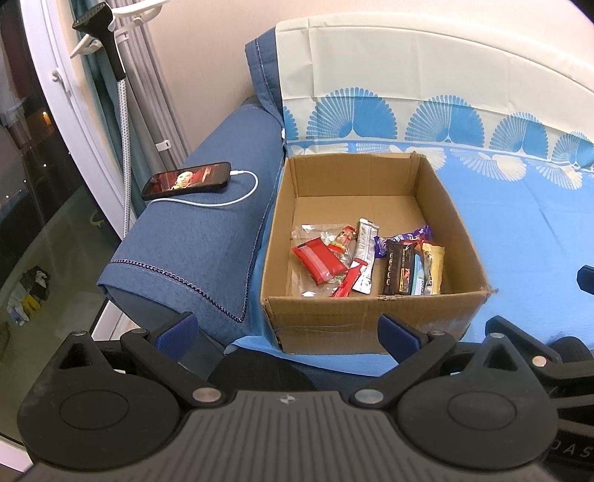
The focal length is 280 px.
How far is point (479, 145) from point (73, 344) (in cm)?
98.9

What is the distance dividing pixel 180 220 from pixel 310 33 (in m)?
0.64

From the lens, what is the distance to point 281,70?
66.9 cm

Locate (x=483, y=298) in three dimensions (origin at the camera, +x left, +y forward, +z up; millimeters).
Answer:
(-236, 271, -62)

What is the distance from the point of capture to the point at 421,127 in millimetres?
707

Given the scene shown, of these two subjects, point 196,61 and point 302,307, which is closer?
point 302,307

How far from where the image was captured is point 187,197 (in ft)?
1.41

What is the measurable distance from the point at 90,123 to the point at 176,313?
95.4 centimetres

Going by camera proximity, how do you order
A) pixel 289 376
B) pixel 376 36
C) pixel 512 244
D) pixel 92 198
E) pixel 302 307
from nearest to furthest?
pixel 302 307, pixel 289 376, pixel 512 244, pixel 376 36, pixel 92 198

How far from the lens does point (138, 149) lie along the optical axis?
0.79 metres

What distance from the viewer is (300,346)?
369 mm

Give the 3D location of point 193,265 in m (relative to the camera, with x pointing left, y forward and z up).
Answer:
(0.128, 0.352, -0.024)

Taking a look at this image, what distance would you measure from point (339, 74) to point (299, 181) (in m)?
0.38

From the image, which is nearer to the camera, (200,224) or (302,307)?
(302,307)

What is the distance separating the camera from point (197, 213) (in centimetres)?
40.8

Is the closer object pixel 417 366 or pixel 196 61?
pixel 417 366

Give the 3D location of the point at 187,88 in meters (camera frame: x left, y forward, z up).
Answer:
(0.416, 0.927, 0.643)

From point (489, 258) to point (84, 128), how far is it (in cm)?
133.3

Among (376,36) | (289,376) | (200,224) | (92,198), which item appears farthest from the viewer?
(92,198)

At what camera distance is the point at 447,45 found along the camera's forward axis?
1.754ft

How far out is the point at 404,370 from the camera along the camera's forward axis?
7.0cm

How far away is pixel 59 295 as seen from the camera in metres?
0.84

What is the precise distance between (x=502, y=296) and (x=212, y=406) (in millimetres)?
522
